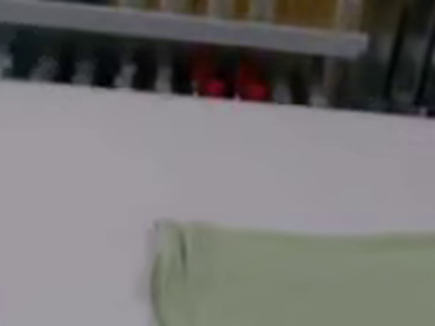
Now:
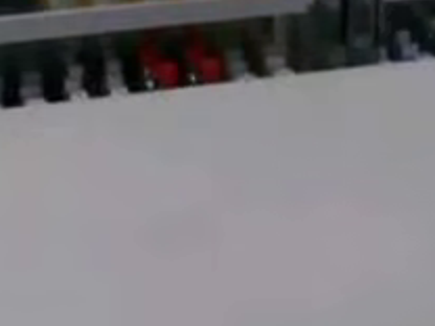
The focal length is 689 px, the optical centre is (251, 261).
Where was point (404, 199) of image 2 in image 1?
[410, 241]
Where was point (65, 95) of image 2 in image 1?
[115, 86]
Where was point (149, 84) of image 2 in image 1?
[195, 93]
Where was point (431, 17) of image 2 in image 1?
out of view
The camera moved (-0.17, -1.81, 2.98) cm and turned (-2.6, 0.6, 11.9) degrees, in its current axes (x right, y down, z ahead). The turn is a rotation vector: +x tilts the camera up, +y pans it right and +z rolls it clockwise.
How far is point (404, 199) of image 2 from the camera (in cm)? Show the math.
Match in image 1: (410, 241)
Lens distortion: small
Without the rotation = (410, 241) rotated by (2.6, -0.6, -11.9) degrees = (392, 178)
Shift in y = 178 - 199 = -21 px
Pixels from centre = 178 - 261 = -83 px
Depth = (focal length * move down - pixels from centre * move ahead) / shift = (689 * (-1.81) - (-83) * 2.98) / (-21) = (-1247.09 - (-247.34)) / (-21) = -999.75 / (-21) = 47.6 cm
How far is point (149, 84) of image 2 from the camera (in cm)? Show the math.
Match in image 1: (195, 93)
Lens distortion: small
Without the rotation = (195, 93) rotated by (2.6, -0.6, -11.9) degrees = (150, 76)
Shift in y = 76 - 84 = -8 px, too small to triangulate
Estimated depth ~ 119.7 cm
